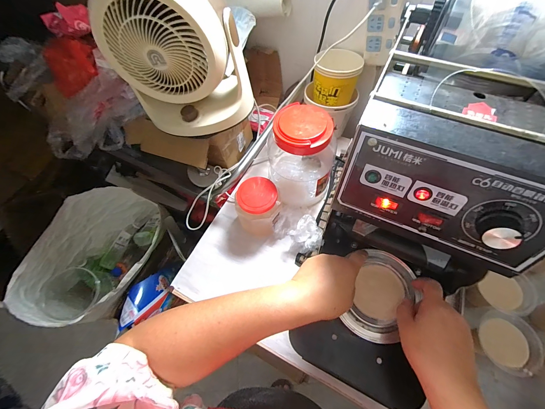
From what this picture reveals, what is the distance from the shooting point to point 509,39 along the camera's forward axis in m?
0.264

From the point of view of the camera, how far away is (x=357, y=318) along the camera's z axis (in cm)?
36.0

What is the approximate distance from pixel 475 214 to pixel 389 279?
16.2 cm

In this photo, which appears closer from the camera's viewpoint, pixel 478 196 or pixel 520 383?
pixel 478 196

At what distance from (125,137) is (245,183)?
0.470m

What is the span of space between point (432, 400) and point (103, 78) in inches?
33.16

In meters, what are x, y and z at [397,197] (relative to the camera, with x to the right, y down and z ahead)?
(0.134, -0.007, 0.269)

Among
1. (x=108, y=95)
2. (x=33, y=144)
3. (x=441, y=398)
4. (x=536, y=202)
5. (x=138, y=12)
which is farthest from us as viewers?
(x=33, y=144)

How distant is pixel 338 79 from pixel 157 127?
0.448 m

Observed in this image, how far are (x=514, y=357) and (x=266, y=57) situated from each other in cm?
91.2

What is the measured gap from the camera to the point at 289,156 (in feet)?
2.266

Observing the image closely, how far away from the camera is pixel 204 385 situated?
3.310ft

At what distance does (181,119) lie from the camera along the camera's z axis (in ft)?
1.809

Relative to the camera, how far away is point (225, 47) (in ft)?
1.450

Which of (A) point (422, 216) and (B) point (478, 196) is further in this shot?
(A) point (422, 216)

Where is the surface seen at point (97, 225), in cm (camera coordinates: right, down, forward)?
(-60.3, 7.2, 86.4)

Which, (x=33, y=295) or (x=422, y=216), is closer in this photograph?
(x=422, y=216)

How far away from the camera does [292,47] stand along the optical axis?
713 mm

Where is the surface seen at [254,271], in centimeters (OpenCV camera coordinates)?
(-4.3, 15.8, 58.9)

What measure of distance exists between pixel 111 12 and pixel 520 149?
0.548 meters

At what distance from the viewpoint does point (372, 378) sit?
1.276ft

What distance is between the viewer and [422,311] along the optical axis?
30.1cm

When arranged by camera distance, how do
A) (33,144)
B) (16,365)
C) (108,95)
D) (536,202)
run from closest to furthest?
(536,202) < (108,95) < (33,144) < (16,365)
